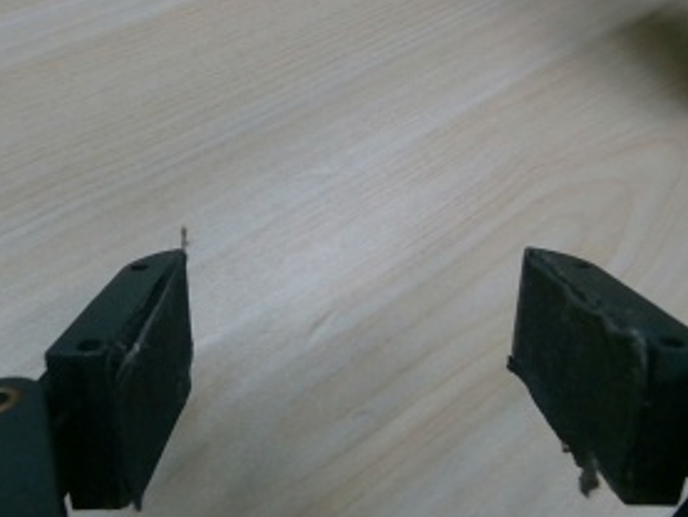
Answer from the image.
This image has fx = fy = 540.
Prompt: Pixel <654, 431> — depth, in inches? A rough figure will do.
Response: 3in.

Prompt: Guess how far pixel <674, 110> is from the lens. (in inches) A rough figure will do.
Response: 7in.

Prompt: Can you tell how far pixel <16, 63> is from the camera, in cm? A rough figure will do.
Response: 14cm.

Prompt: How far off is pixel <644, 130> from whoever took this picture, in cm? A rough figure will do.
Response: 18cm.

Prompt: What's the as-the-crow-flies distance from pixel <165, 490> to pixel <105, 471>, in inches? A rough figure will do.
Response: 2in.

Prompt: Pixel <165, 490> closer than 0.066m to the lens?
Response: No.

